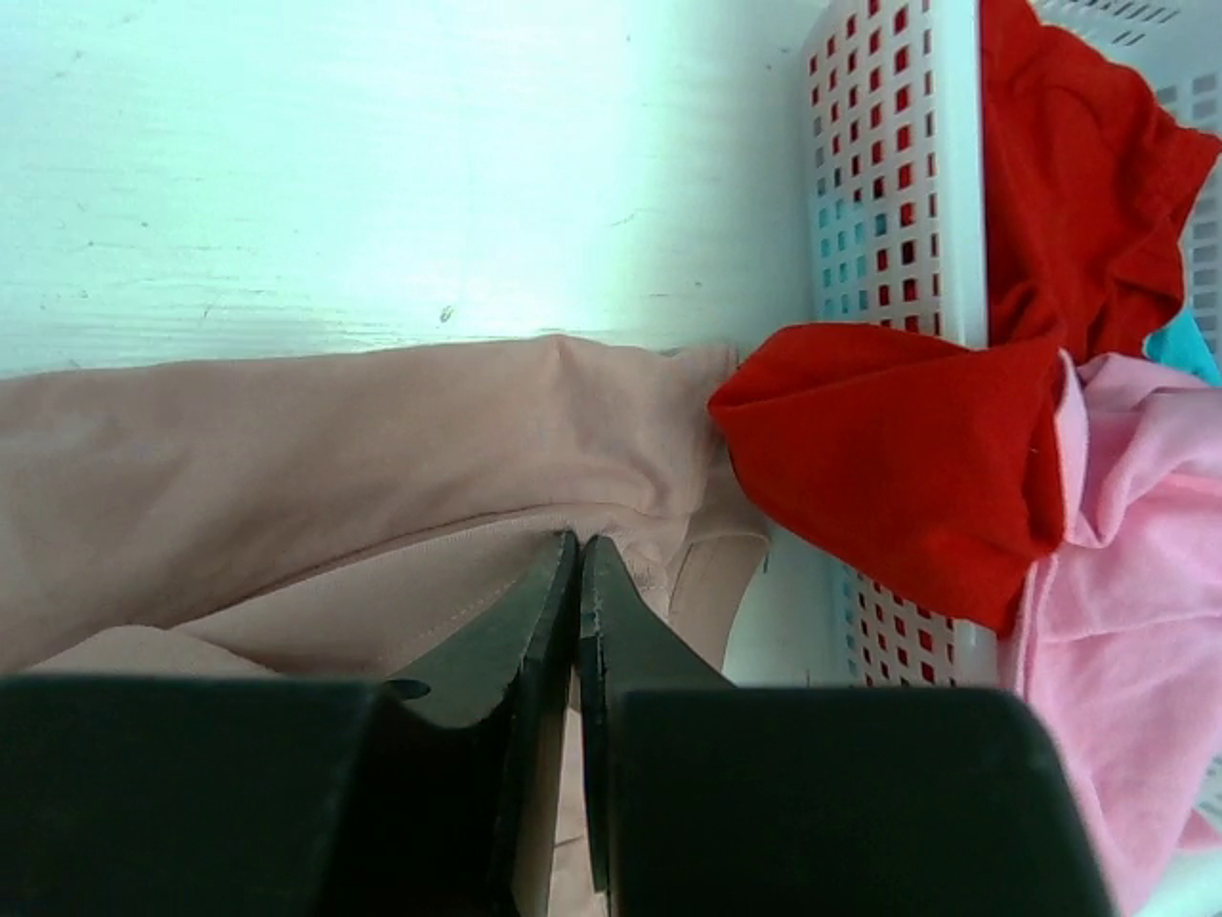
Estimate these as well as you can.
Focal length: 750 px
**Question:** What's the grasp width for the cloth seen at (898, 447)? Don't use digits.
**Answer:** eight centimetres

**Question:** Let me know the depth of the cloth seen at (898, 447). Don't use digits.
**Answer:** eighteen centimetres

